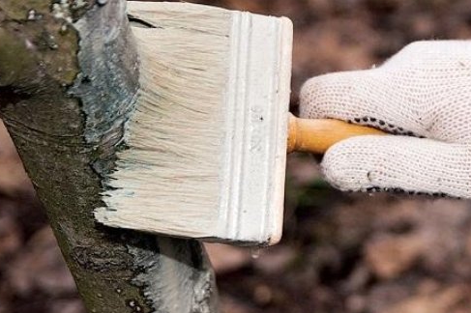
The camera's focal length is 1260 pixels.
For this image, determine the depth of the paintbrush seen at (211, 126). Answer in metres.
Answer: The camera is 0.606 m from the paintbrush seen at (211, 126).
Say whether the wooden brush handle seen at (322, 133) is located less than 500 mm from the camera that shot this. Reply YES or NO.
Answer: NO
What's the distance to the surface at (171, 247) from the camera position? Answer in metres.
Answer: Depth: 0.630 m.
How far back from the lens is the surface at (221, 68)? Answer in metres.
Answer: Estimated at 0.614 m.
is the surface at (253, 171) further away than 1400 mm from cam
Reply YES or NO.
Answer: NO
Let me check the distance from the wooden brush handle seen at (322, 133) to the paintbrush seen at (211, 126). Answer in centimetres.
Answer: It's about 10.1 cm.
